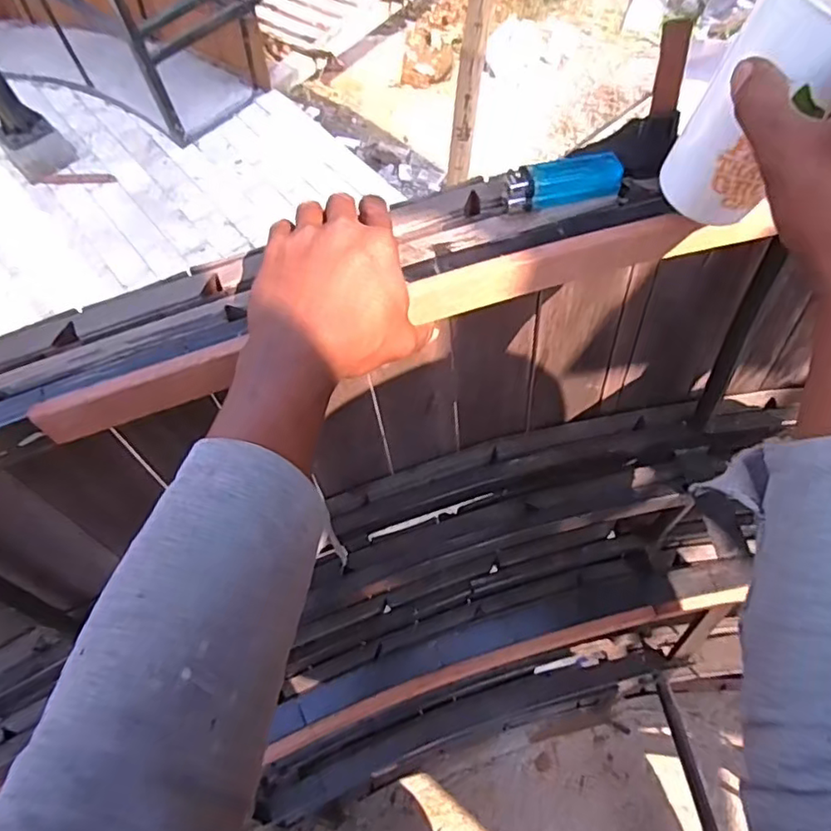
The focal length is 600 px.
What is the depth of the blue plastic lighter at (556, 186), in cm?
41.7
